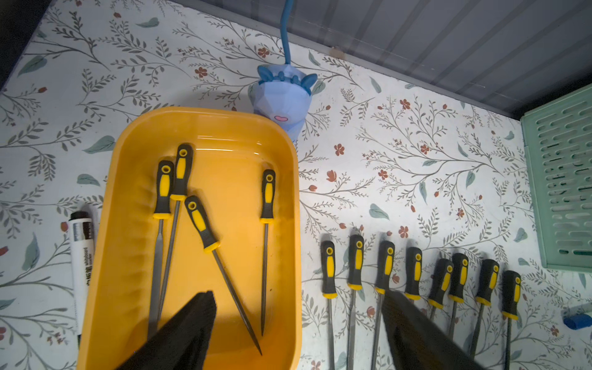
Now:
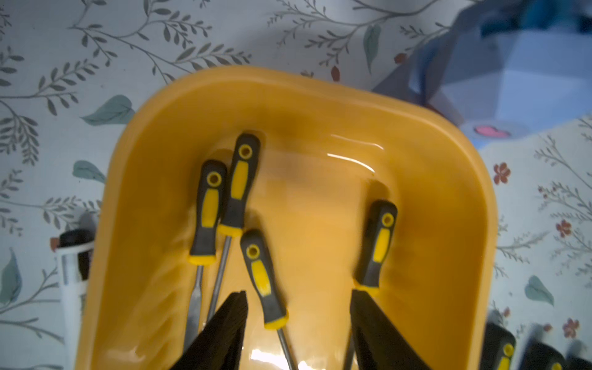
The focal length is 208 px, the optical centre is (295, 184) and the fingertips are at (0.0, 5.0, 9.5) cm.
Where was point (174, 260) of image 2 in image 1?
[145, 220]
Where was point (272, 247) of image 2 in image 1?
[205, 205]
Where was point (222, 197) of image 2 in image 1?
[171, 179]
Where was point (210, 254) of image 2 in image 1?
[167, 213]
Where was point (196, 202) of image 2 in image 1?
[156, 182]
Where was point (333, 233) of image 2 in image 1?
[243, 193]
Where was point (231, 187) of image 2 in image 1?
[176, 172]
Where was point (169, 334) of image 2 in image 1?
[142, 268]
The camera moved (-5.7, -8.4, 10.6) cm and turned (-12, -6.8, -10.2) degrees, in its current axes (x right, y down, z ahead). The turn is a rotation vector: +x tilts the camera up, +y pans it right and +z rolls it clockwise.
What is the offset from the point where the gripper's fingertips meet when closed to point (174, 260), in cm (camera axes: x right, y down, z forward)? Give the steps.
In image 1: (145, 220)
Lens distortion: small
With the camera's turn undone = (145, 220) rotated by (12, 6.8, 10.2) degrees = (180, 152)
Disparity in y = 152 - 260 = -108 px
Pixels from centre = 152 - 184 = -32 px
Depth = (focal length * move down - pixels from centre * move ahead) / disparity = (208 * (-8.4) - (-32) * 10.6) / (-108) = (-1747.2 - (-339.2)) / (-108) = -1408 / (-108) = 13.0 cm
Right of the camera: about -7.5 cm
Down from the camera: about 4.5 cm
Offset = (right, down, depth) - fingertips = (-7.5, 4.5, 13.0) - (0.0, 5.0, 9.5) = (-7.5, -0.5, 3.5) cm
Is that point where the fingertips would close? no
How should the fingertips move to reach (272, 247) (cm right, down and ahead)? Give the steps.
In image 1: (205, 205)
Lens distortion: small
With the camera's turn undone = (205, 205) rotated by (12, 6.8, 10.2) degrees = (234, 148)
Disparity in y = 148 - 247 = -99 px
Pixels from centre = 148 - 184 = -36 px
Depth = (focal length * move down - pixels from centre * move ahead) / disparity = (208 * (-8.4) - (-36) * 10.6) / (-99) = (-1747.2 - (-381.6)) / (-99) = -1365.6 / (-99) = 13.8 cm
Right of the camera: about -1.6 cm
Down from the camera: about 3.9 cm
Offset = (right, down, depth) - fingertips = (-1.6, 3.9, 13.8) - (0.0, 5.0, 9.5) = (-1.6, -1.1, 4.3) cm
Is that point where the fingertips would close? no
